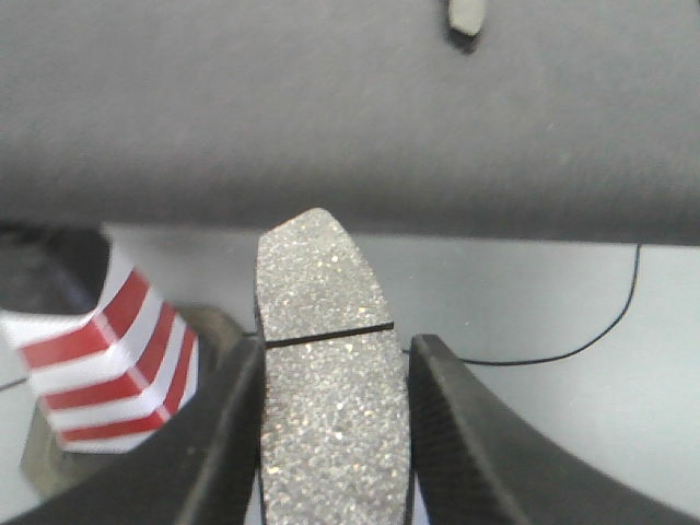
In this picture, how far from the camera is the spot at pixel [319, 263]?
About 6 inches
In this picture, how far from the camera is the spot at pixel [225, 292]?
About 48 inches
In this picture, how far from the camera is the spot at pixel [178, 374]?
About 36 inches
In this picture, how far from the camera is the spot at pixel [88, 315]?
About 24 inches
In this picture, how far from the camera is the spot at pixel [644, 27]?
About 21 inches
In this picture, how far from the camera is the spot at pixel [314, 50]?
About 18 inches
